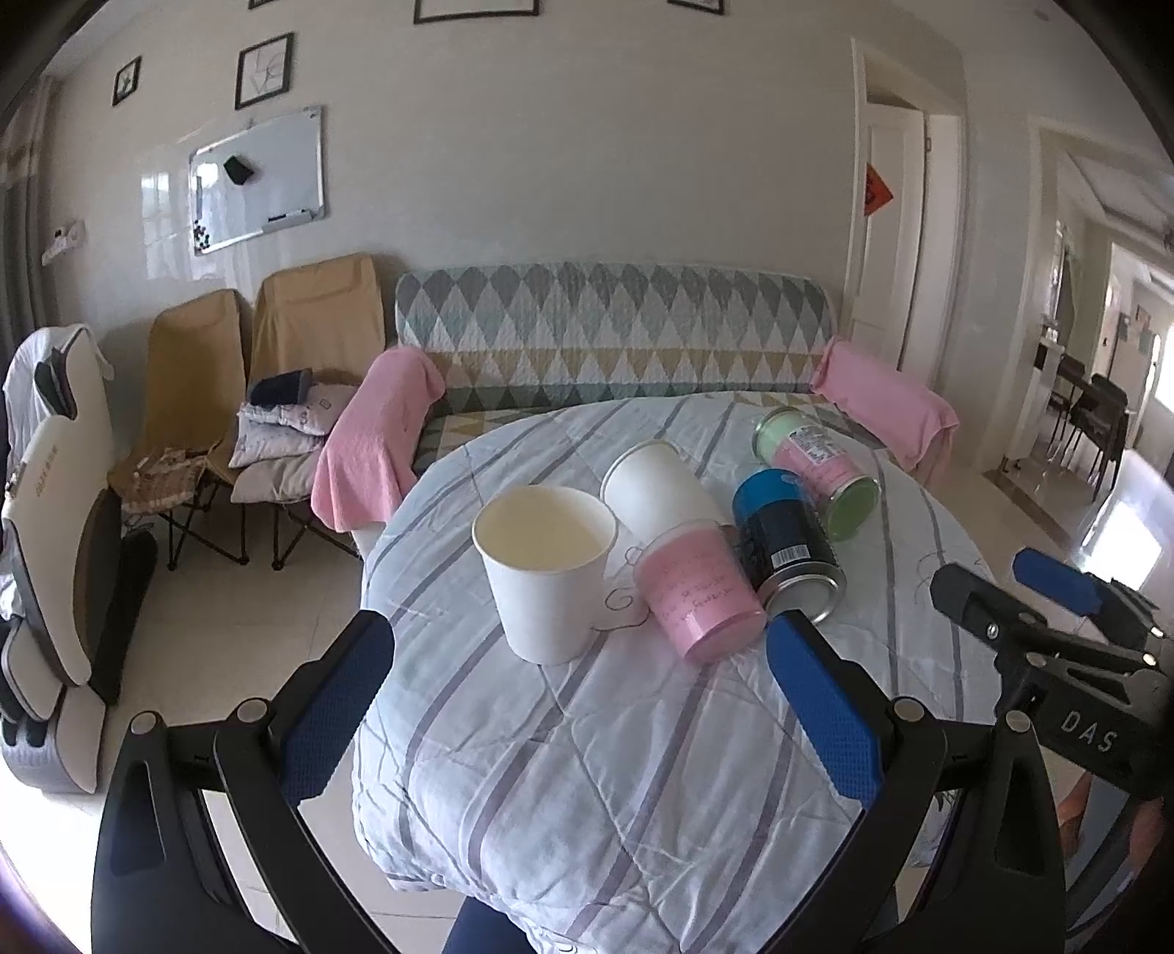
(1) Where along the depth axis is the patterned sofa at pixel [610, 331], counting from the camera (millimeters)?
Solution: ~1372 mm
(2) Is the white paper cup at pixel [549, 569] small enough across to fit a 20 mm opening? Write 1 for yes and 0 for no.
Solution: 0
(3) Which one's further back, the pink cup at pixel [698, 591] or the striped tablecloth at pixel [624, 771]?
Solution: The pink cup
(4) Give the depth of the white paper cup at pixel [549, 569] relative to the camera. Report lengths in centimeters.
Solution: ~20.2 cm
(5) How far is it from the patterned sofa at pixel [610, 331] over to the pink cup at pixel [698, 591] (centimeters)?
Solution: ~126.0 cm
